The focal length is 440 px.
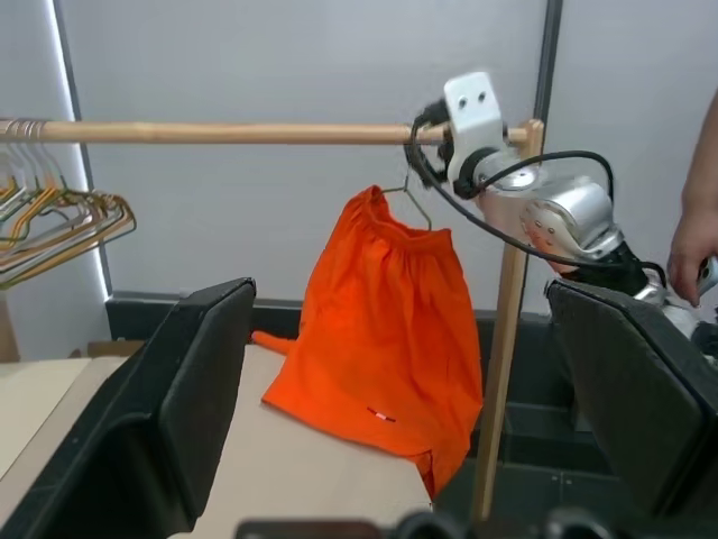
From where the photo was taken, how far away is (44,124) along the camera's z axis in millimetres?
613

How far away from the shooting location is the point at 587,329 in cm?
9.0

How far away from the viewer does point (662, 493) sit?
68 mm

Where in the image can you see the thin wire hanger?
[412, 206]

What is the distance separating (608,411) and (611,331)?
0.049 ft

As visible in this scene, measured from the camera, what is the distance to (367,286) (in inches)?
23.54

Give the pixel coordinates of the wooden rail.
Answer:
(223, 133)

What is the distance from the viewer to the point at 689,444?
0.208 feet

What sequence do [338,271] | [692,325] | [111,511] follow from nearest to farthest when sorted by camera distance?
1. [111,511]
2. [692,325]
3. [338,271]

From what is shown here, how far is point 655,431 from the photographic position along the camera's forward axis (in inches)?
2.71

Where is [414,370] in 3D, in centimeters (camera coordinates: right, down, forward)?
(7.1, 13.0, 56.8)

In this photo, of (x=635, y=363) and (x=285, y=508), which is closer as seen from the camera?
(x=635, y=363)

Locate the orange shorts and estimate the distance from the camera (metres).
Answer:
(386, 326), 0.590 metres

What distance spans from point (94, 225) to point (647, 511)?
826mm

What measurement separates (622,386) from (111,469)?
0.271 ft

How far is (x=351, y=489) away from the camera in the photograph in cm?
43.2

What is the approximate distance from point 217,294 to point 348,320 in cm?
52.7

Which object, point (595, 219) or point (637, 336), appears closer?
point (637, 336)

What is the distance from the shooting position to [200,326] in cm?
7.5

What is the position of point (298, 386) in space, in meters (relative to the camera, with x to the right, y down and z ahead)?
(-0.077, 0.152, 0.571)
